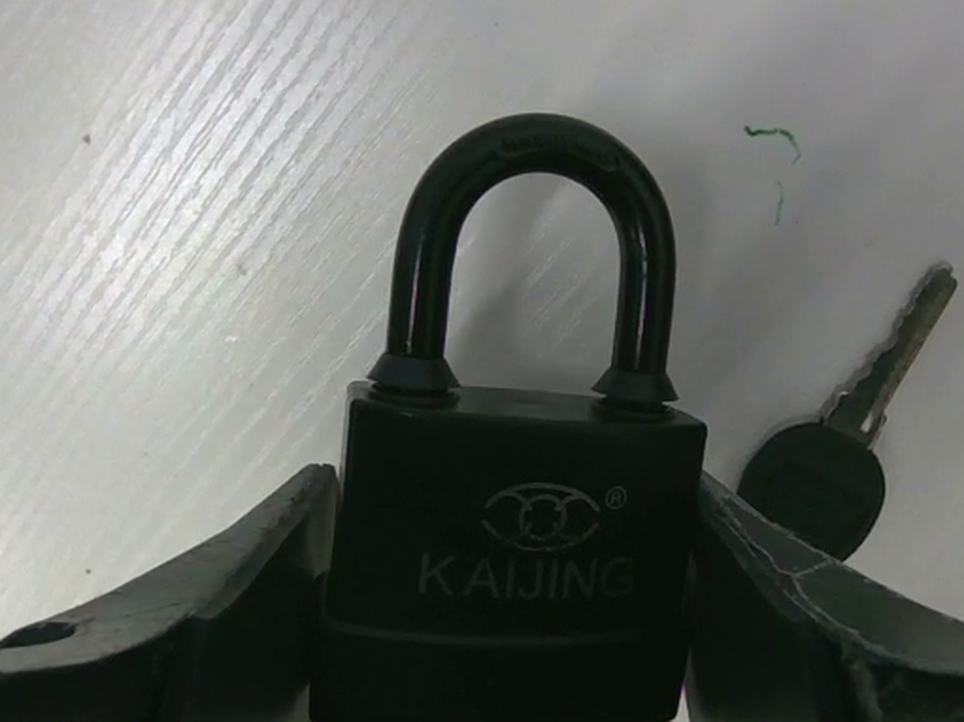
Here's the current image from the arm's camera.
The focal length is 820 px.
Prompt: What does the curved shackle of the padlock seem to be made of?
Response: The shackle seems to be made of metal.

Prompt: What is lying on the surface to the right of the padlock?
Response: A key is lying to the right of the padlock.

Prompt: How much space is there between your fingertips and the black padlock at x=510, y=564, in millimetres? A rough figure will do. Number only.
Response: 39

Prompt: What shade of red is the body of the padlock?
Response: Black

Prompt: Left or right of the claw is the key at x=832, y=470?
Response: right

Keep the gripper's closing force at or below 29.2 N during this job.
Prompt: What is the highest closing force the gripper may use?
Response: 29.2 N

